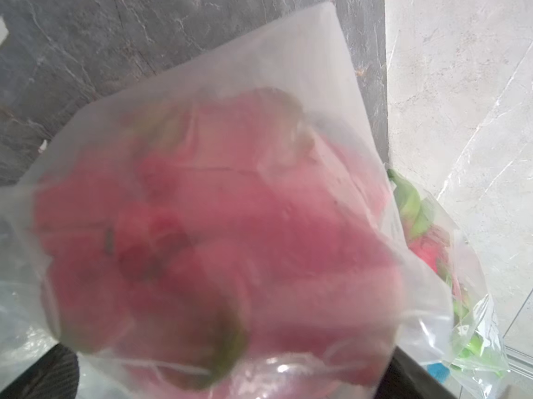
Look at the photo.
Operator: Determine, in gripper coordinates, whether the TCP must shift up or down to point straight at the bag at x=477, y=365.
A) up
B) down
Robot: B
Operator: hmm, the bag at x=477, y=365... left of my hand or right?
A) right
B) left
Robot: A
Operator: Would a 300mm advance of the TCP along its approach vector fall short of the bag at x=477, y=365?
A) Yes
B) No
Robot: B
